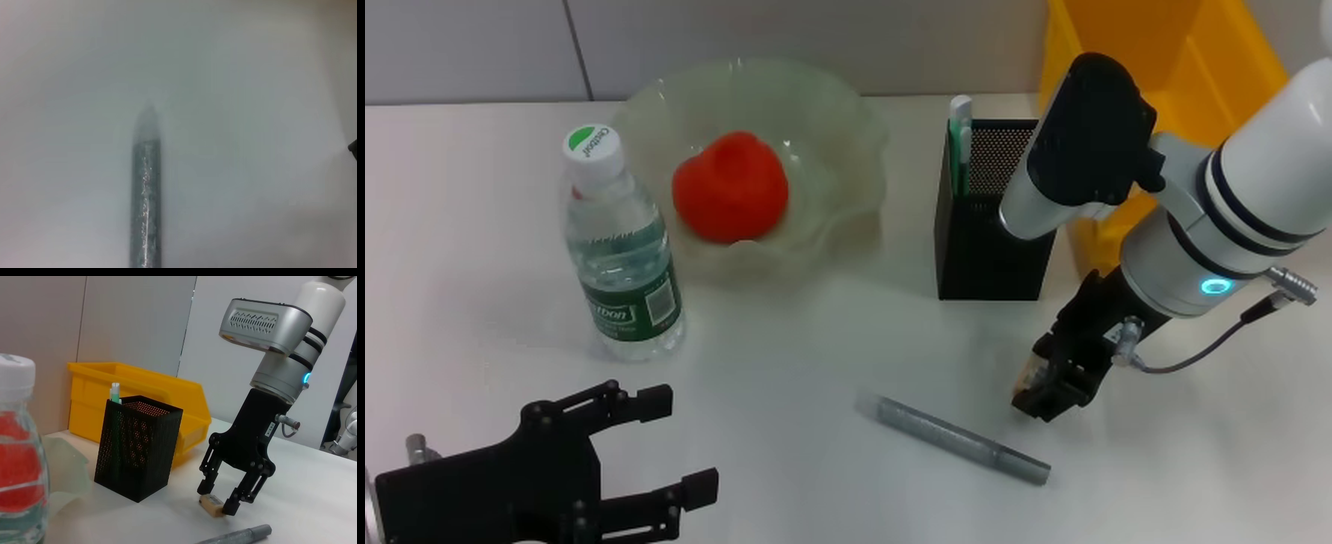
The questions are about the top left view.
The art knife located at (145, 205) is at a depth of 21 cm.
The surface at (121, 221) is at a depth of 20 cm.
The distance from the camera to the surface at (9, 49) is 23 cm.
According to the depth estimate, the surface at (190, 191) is 21 cm from the camera.
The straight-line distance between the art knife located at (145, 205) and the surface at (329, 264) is 9 cm.
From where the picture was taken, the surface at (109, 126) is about 22 cm away.
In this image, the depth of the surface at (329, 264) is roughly 20 cm.
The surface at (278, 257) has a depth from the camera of 20 cm.
